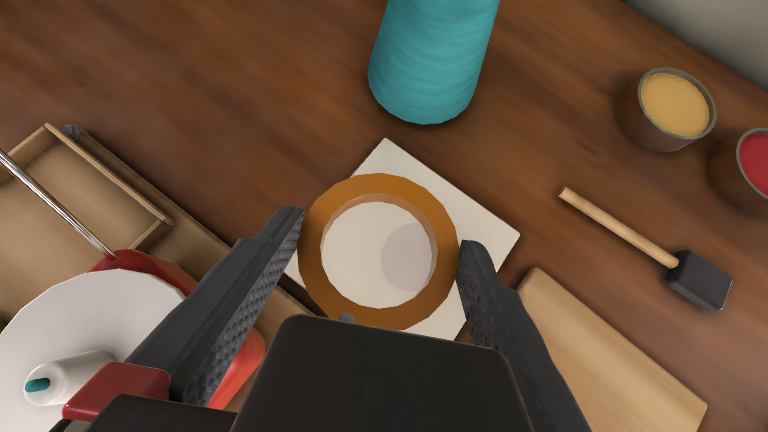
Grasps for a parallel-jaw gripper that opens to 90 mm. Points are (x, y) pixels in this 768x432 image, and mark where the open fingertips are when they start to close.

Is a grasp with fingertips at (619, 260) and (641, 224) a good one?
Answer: Yes

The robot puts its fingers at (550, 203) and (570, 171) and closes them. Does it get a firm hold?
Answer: No

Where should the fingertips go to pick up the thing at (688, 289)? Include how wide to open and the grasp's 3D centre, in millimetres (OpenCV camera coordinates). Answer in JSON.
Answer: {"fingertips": [[626, 257], [639, 229]], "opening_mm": 31, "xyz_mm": [215, 24, 316]}

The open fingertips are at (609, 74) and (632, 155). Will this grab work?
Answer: No

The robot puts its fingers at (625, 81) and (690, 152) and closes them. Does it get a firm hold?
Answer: Yes

